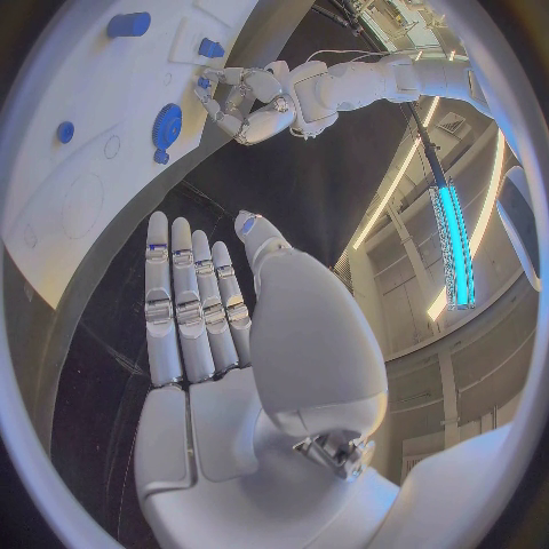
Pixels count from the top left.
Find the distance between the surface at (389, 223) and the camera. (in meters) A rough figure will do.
2.30 m

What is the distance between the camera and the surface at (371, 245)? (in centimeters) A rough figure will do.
254 cm

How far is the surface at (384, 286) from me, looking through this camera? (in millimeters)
2244 mm

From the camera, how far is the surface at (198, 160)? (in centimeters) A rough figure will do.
37 cm

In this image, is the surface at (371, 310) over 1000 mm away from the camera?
yes

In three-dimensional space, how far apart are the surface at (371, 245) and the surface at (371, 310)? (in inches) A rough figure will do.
48 in

